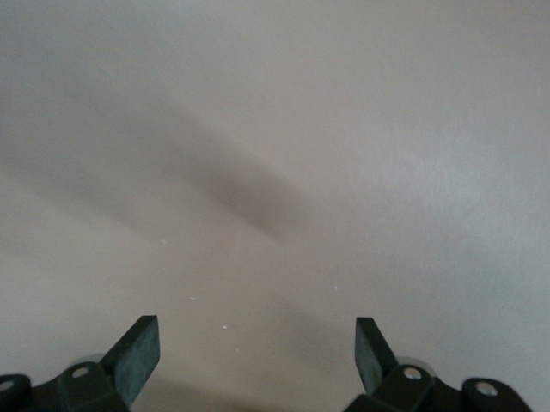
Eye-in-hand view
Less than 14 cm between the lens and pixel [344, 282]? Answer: No
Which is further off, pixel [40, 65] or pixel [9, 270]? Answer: pixel [9, 270]
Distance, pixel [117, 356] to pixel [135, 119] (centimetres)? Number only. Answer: 16.0
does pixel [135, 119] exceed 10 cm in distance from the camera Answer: Yes
